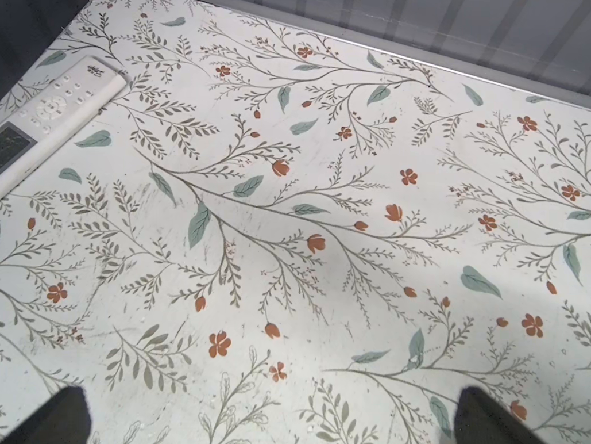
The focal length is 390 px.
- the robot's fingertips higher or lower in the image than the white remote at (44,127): lower
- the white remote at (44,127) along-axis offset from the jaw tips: 26 centimetres
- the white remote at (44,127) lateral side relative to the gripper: left
